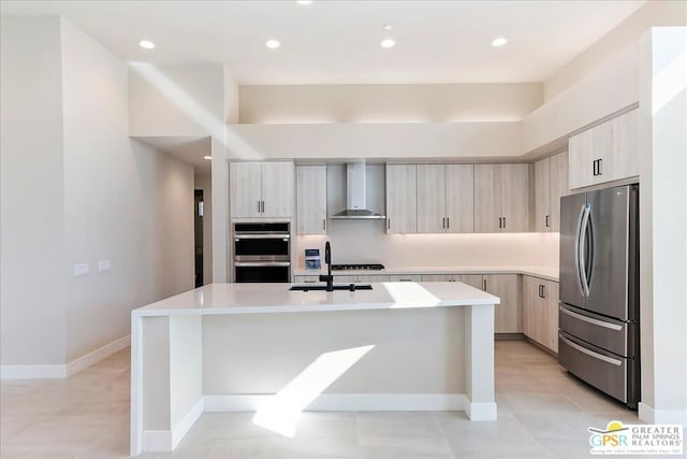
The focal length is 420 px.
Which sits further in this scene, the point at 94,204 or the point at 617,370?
the point at 94,204

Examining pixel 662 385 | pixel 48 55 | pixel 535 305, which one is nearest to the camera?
pixel 662 385

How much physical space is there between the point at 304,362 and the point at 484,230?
3397 mm

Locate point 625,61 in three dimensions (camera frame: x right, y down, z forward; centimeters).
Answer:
(216, -128, 324)

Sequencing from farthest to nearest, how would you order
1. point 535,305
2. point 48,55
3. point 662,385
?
point 535,305
point 48,55
point 662,385

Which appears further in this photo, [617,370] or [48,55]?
[48,55]

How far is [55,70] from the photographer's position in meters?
4.02

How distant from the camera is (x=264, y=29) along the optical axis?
167 inches

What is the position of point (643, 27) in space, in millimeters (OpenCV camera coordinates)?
(2712, -1824, 3818)

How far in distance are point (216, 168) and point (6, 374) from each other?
296cm

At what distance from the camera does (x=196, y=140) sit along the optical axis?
5.36 m

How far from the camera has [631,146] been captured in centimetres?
320

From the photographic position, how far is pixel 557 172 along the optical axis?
489 cm

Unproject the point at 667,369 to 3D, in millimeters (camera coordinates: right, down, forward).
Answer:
(2227, 960, 2906)

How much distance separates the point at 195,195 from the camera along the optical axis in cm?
855

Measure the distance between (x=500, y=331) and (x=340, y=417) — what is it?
118 inches

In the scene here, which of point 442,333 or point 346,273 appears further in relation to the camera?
point 346,273

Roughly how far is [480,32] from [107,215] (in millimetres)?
4464

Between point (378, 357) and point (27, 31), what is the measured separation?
14.5 ft

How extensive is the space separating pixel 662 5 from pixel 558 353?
3.23 m

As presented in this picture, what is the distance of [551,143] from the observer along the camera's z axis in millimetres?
4559

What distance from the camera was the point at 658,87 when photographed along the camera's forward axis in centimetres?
296

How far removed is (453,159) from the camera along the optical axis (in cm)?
549
